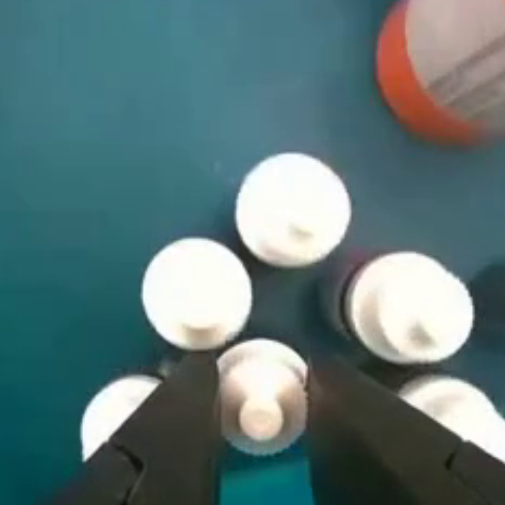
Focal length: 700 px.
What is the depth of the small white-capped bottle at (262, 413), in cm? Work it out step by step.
Actual span: about 1.8 cm
Edges: (262, 339), (262, 454)
Apparent span = 454 - 339 = 115 px
Distance from the camera = focal length * actual span / apparent span = 700 * 1.8 / 115 = 11.0 cm
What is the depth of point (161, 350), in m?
0.15
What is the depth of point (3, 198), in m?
0.15
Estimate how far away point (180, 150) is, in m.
0.15
